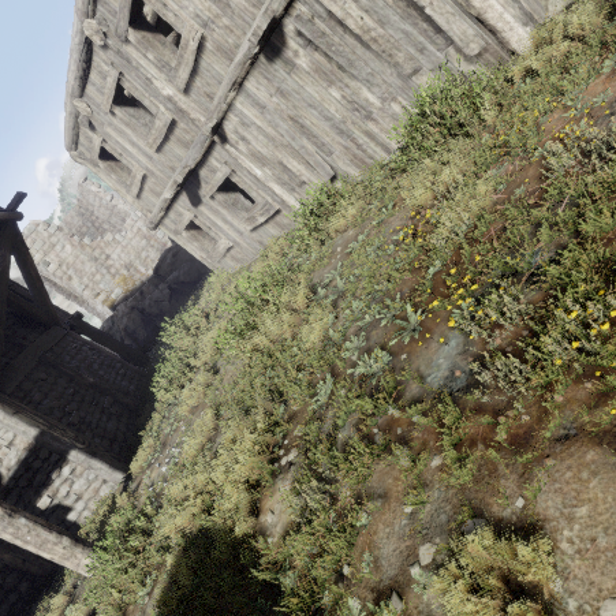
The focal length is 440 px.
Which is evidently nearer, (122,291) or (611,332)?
(611,332)

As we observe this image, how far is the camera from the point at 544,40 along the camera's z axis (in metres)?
5.06

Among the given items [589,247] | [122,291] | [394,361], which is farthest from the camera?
[122,291]

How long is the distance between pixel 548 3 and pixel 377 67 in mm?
1994

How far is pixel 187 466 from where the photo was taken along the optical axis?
5637 millimetres

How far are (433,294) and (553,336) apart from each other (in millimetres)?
1393

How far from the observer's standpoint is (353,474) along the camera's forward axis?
3.34 meters

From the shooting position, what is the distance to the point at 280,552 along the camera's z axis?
327cm

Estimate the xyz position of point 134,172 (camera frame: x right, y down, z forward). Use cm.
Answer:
(-432, -335, 1045)

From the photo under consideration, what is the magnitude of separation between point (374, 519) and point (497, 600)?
993mm

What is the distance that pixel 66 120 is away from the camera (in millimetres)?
9925

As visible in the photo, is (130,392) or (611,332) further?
(130,392)

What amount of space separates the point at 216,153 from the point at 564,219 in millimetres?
7128

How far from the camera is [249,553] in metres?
3.60

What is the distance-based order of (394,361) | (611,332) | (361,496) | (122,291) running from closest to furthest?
(611,332) < (361,496) < (394,361) < (122,291)

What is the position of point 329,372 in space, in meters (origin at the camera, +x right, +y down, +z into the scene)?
(0.20, 0.64, 4.39)

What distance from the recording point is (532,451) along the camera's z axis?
2.39m

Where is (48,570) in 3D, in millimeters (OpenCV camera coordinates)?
(-5402, 5462, 8530)

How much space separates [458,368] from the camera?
3.17 metres

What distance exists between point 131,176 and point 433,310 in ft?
30.8

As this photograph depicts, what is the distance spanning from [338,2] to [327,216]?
9.12 ft

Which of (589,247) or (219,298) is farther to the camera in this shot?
(219,298)

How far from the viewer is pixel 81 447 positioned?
27.1 feet
